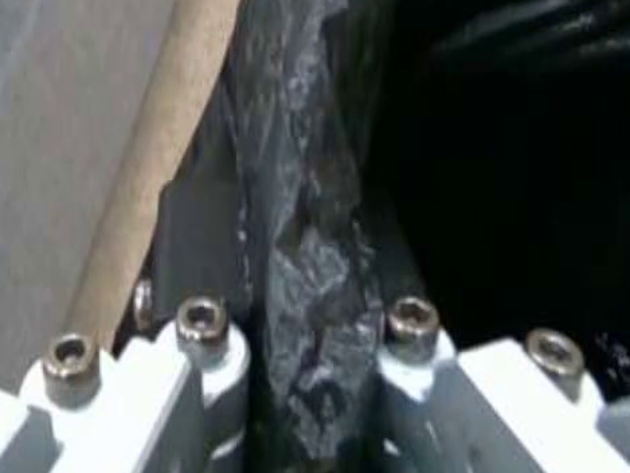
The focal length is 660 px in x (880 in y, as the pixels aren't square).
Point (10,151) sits 0.415 m from the camera.
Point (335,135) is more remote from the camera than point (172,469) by 0.021 m.
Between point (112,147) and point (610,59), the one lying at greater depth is point (112,147).
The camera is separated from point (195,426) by 0.087 m.
